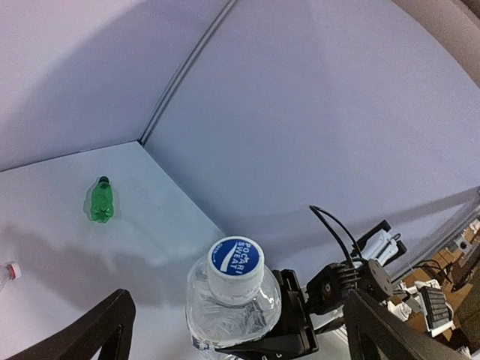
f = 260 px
Suppose someone insists the green bottle at (102, 195) is not farther from the camera than the blue-white label at (235, 256). Are they right or wrong?
wrong

A vertical line sweeps across the photo from left to right. Which does it reach last, the labelled bottle at (234, 300) or the green bottle at (102, 195)?
the labelled bottle

Would the blue-white label at (235, 256) overhang the gripper less than the green bottle at (102, 195) does?
yes

The arm nudges the blue-white label at (235, 256) directly toward the green bottle at (102, 195). In which image direction does the blue-white label at (235, 256) move, left or right?
left

If you swept your eyes up from the bottom edge of the picture, which of the labelled bottle at (234, 300) or the green bottle at (102, 195) would you come to first?
the labelled bottle

